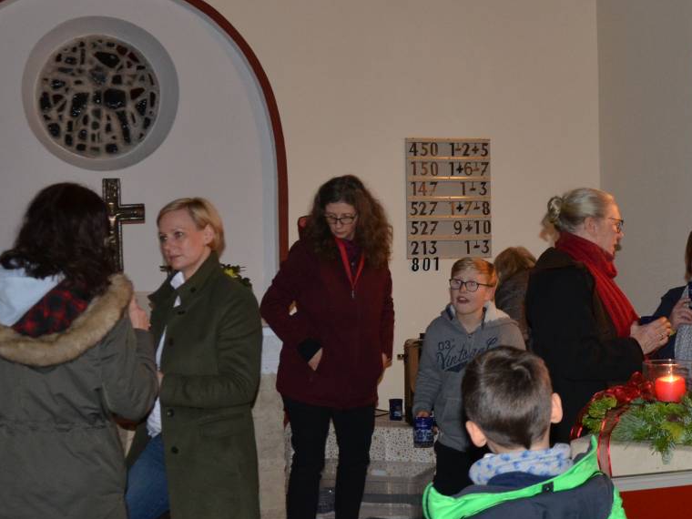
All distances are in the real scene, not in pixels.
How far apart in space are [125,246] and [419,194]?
1.80 m

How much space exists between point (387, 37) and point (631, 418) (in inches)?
159

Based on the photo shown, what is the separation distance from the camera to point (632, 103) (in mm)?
6774

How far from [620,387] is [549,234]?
118 inches

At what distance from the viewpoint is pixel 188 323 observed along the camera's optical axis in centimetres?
327

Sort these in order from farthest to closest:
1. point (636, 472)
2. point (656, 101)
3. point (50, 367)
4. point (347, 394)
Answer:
point (656, 101) > point (347, 394) > point (636, 472) > point (50, 367)

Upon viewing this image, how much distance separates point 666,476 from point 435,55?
473cm

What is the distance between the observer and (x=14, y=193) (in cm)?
658

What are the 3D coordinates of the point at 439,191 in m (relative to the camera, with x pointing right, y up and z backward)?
(0.58, 0.42, -6.99)

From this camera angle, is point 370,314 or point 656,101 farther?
point 656,101

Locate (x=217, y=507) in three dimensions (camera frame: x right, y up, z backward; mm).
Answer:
(-359, -696, -3202)

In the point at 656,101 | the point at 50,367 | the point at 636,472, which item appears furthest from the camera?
the point at 656,101

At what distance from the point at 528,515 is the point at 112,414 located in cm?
126

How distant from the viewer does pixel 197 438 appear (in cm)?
323

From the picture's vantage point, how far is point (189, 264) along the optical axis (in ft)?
10.8

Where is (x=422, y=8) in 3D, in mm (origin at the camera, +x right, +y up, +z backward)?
(482, 1565, -6981)

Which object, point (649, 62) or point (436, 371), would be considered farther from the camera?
point (649, 62)

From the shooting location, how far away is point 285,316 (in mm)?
4645

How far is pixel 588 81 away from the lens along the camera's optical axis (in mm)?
7202

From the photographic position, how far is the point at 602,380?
12.2 ft

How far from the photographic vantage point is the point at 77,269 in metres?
2.73

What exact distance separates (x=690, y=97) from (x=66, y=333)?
4.40 metres

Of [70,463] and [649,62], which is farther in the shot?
[649,62]
